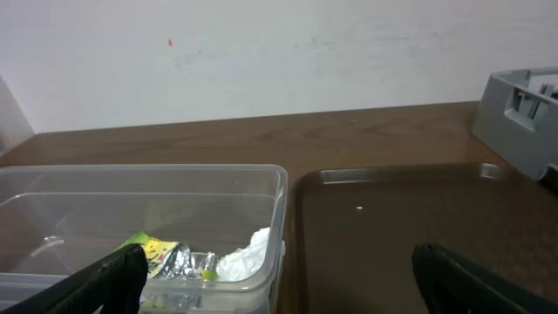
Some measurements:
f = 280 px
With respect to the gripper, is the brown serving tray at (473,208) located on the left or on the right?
right

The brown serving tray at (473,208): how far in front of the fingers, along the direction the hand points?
about 203 mm

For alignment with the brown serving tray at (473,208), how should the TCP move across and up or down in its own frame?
right 229 mm; down 129 mm

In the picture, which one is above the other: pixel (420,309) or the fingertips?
the fingertips

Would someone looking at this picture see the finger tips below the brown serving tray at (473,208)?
yes

